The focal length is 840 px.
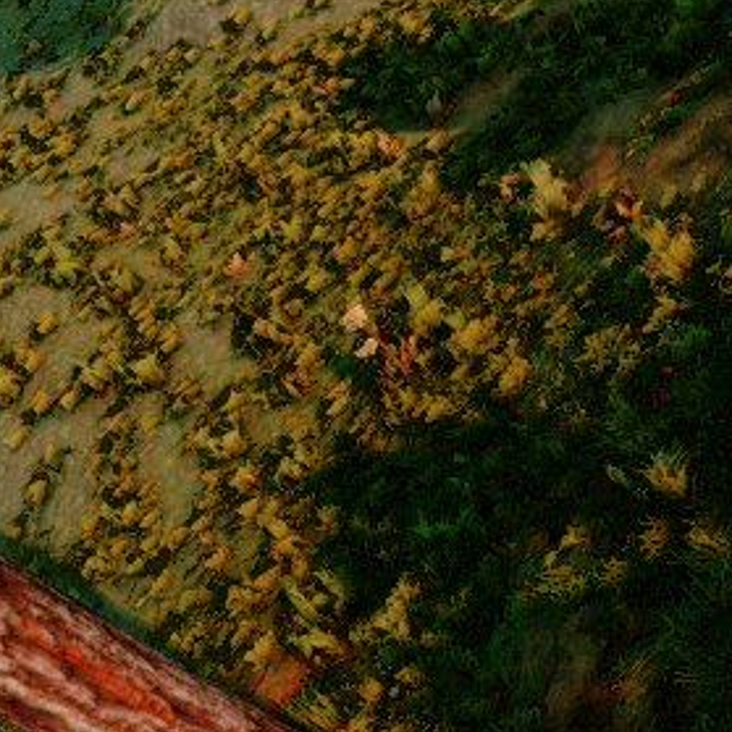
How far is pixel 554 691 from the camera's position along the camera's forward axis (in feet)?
12.3

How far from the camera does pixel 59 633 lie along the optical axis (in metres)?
3.84

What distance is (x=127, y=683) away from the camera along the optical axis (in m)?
3.90

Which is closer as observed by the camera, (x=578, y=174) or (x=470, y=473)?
(x=470, y=473)

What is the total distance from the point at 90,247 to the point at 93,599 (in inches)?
231

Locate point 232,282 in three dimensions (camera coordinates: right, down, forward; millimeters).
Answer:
(-1517, -886, 10974)

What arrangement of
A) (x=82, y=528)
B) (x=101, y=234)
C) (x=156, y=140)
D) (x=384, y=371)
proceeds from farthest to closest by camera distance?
(x=156, y=140)
(x=101, y=234)
(x=82, y=528)
(x=384, y=371)

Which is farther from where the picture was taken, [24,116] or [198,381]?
[24,116]

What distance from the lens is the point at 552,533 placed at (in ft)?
15.3

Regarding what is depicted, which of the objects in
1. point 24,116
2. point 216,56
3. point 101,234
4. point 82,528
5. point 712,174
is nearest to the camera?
point 712,174

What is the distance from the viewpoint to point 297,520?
7176mm

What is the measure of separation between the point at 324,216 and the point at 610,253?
17.0 ft

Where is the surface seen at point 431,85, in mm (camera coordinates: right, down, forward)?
(942, -3397, 11599)

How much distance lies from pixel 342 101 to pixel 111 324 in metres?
4.36

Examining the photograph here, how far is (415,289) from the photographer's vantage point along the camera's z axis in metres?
7.93

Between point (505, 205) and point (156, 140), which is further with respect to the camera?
point (156, 140)

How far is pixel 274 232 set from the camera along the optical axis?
10852 mm

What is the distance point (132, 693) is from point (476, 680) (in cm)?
174

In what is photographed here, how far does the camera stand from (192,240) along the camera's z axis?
1200 cm

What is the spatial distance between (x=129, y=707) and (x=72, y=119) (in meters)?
14.1

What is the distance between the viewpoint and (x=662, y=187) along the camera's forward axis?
6143 millimetres

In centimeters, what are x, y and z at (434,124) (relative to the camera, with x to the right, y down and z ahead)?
(94, -285, 1123)

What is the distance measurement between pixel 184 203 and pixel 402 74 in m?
3.49
